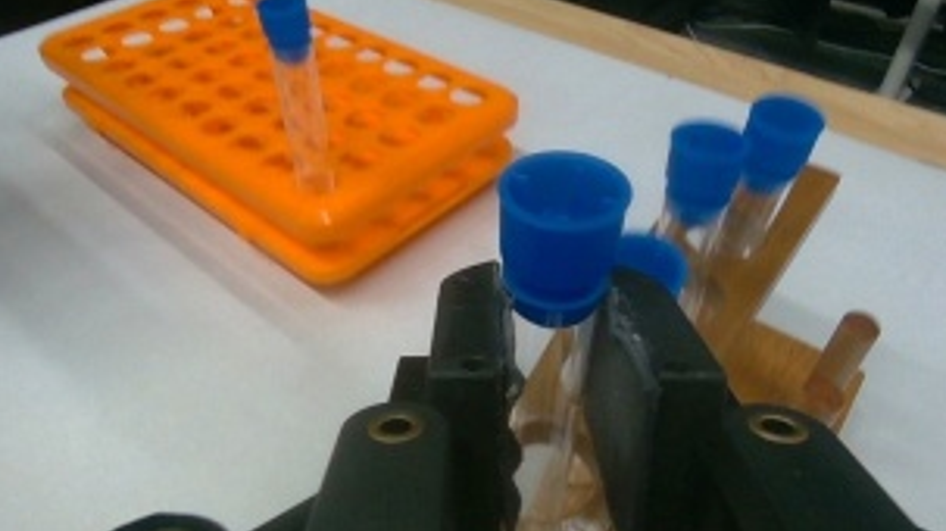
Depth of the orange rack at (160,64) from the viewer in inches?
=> 13.4
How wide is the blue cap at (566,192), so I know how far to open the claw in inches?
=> 0.5
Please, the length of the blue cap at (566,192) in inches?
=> 0.8
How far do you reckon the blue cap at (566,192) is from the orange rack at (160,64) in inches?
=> 13.1
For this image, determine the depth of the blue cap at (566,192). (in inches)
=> 2.9
